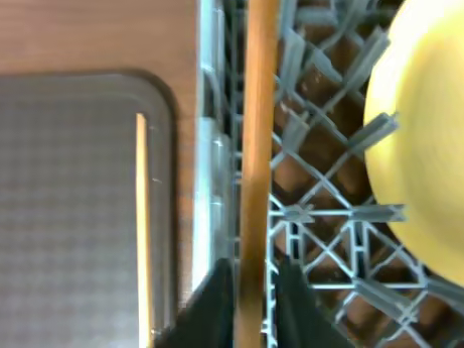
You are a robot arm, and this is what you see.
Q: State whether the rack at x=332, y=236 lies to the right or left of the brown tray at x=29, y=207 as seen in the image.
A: right
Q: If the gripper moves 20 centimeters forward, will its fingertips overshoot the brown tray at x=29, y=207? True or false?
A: True
